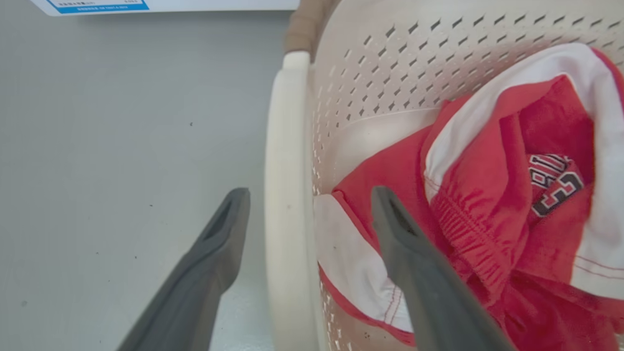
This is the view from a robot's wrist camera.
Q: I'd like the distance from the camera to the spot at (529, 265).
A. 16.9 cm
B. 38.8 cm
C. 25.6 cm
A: A. 16.9 cm
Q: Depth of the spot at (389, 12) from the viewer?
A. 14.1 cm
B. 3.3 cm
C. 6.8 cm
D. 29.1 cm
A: A. 14.1 cm
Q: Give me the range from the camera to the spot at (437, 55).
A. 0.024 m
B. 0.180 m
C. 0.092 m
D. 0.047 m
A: B. 0.180 m
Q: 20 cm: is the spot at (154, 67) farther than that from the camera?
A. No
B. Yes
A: B. Yes
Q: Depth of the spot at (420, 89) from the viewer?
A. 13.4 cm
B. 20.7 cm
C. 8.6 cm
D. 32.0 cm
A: B. 20.7 cm
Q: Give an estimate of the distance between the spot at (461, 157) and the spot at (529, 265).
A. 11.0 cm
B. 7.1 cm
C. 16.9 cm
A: B. 7.1 cm
